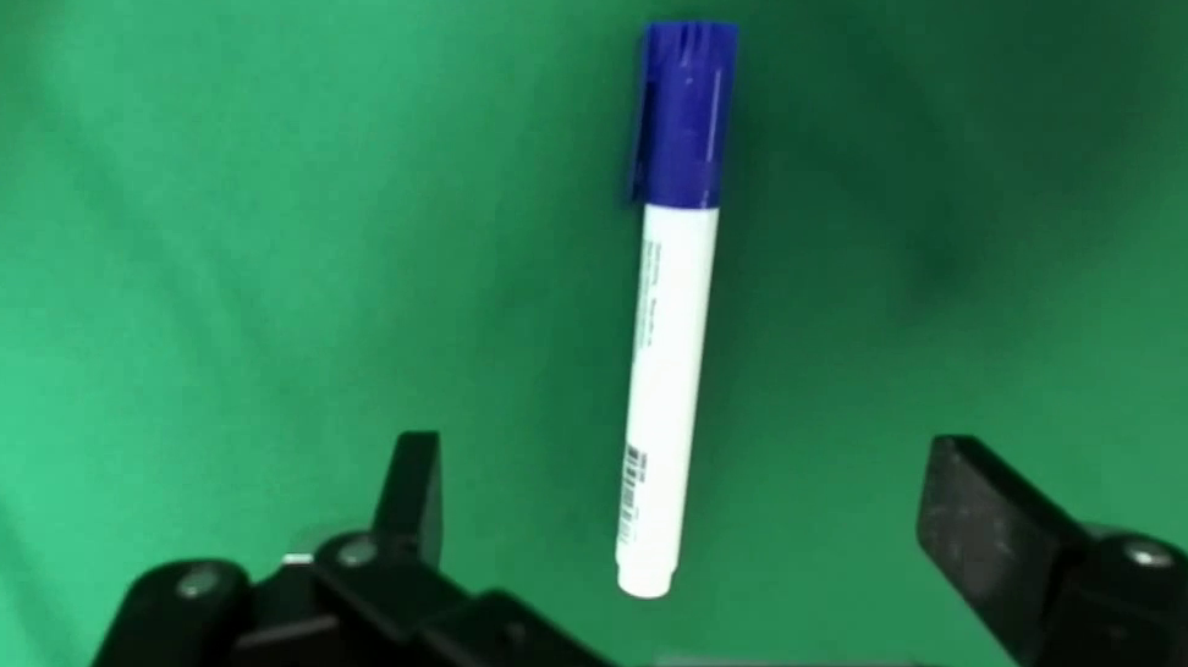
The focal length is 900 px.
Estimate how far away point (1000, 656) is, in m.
0.24
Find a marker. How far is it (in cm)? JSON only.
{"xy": [691, 47], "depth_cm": 18.0}
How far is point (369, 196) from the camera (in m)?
0.20
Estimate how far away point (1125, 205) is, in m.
0.20
